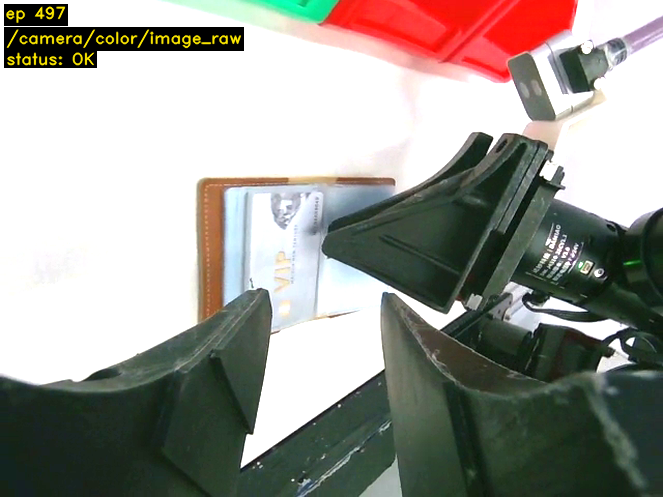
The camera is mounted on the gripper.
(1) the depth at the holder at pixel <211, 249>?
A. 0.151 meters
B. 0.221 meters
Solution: B
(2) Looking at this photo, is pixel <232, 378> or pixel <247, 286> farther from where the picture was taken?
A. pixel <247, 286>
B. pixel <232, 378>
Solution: A
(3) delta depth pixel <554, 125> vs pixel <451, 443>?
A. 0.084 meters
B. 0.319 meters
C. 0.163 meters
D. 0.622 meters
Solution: C
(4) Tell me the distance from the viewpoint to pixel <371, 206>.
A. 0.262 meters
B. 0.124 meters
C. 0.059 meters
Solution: A
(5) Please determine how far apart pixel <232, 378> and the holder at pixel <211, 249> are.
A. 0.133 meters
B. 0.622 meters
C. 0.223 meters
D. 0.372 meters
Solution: A
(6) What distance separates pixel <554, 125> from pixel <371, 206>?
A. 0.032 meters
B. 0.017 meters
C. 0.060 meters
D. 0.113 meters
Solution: D
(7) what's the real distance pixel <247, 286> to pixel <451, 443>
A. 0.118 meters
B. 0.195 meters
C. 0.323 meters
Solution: B
